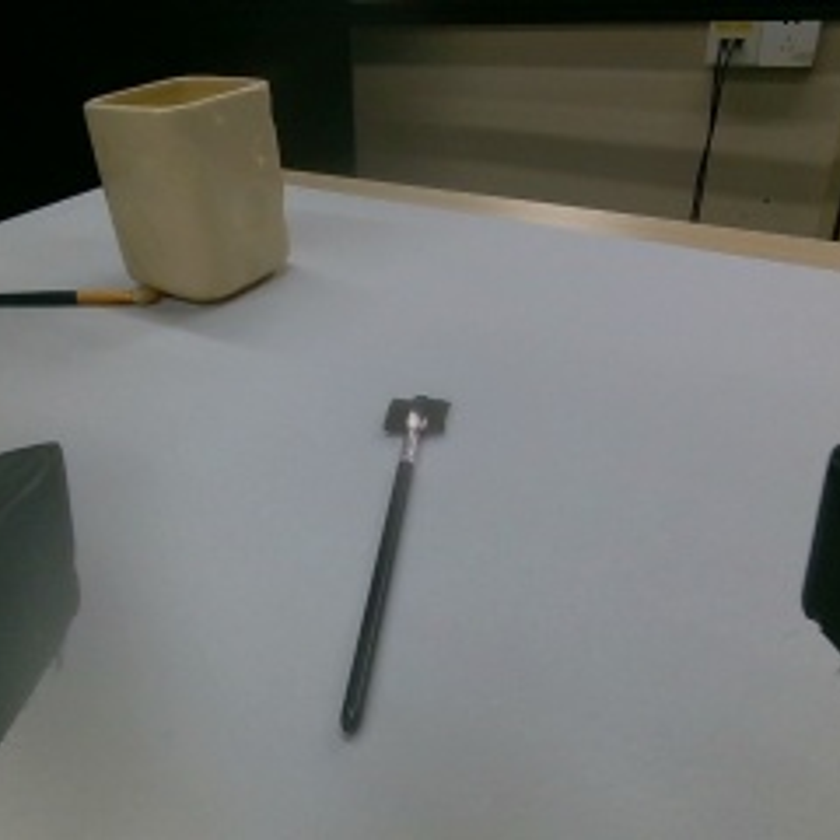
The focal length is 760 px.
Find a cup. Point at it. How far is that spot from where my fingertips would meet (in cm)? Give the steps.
Where the fingertips would meet: pixel (430, 463), depth ~ 11.2 cm
Cup: pixel (183, 134), depth ~ 38.7 cm
Forward = object depth - fingertip depth = 38.7 - 11.2 = 27.5 cm
Right of the fingertips ~ -10.4 cm
Down from the fingertips ~ -15.1 cm
Distance = sqrt(forward**2 + right**2 + down**2) = sqrt(27.5**2 + (-10.4)**2 + (-15.1)**2) = 33.1 cm
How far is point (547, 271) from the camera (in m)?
0.440
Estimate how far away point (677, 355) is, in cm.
34.6
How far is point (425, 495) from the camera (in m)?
0.279
